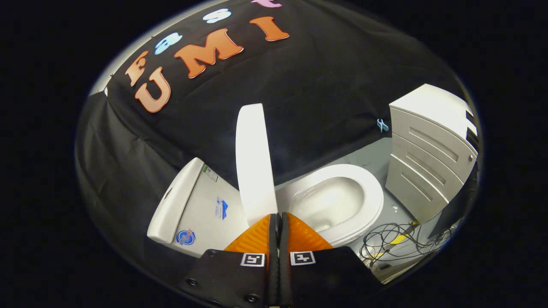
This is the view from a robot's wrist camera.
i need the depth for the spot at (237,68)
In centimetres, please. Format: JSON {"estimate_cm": 64.5}
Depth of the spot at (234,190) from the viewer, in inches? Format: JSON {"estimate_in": 21.8}
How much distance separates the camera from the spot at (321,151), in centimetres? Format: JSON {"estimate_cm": 112.2}
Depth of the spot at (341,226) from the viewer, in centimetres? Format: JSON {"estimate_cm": 33.0}
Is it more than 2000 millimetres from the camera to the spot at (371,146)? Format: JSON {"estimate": false}
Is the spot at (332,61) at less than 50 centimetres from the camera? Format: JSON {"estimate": false}
